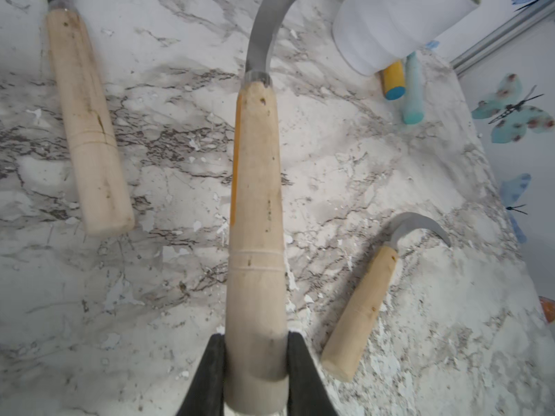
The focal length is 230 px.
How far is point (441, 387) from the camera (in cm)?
23.5
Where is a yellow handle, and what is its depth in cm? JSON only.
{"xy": [347, 343], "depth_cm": 17.4}
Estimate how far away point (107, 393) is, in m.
0.117
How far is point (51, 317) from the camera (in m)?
0.115
